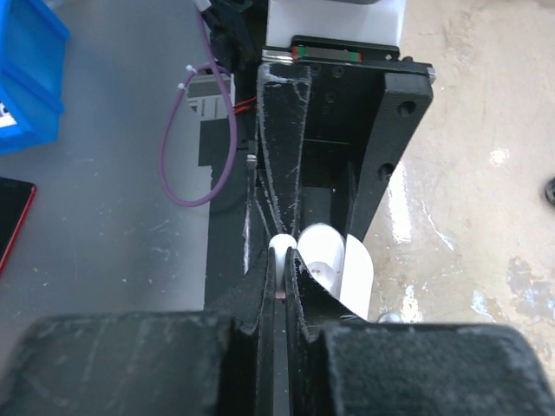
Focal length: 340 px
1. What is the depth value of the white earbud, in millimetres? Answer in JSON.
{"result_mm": 141}
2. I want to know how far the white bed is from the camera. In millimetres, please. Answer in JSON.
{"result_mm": null}
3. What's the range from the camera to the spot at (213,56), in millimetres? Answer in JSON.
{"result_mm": 382}
